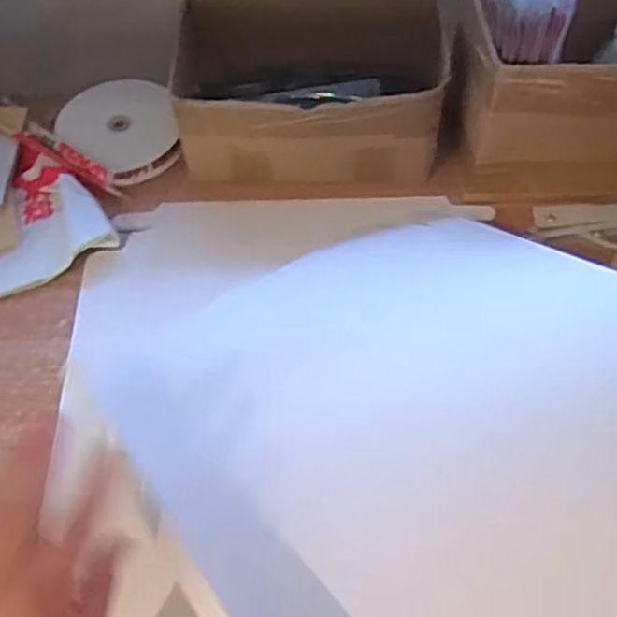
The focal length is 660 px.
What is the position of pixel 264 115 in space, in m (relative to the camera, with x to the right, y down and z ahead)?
(-0.042, -0.184, 0.639)

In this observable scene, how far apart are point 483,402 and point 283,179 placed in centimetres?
36.4

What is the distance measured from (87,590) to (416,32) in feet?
1.975

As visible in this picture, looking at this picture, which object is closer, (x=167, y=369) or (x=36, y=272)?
(x=167, y=369)

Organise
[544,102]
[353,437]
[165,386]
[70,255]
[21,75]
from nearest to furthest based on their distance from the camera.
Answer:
[353,437]
[165,386]
[544,102]
[70,255]
[21,75]

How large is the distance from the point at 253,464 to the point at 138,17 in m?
0.647

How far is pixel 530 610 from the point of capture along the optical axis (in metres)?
0.332

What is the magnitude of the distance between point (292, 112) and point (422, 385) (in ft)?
0.996

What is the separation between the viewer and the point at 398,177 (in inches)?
28.10

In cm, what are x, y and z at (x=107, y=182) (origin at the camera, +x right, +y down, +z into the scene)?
(-21.1, -13.2, 70.7)

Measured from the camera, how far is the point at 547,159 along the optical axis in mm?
643

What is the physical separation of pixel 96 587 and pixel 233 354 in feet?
0.755

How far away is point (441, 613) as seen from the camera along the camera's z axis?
339 millimetres

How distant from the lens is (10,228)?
696 millimetres

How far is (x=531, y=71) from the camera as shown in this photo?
0.561 meters

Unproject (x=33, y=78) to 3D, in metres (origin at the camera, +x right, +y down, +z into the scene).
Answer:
(-0.367, -0.305, 0.899)

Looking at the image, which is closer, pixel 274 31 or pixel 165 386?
pixel 165 386

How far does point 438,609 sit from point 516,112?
0.433 metres

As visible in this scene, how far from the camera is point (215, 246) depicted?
66.4 centimetres

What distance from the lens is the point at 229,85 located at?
0.730 metres

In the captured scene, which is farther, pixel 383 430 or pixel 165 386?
pixel 165 386

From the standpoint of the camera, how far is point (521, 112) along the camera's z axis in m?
0.594

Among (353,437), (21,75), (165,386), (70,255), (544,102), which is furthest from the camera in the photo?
(21,75)
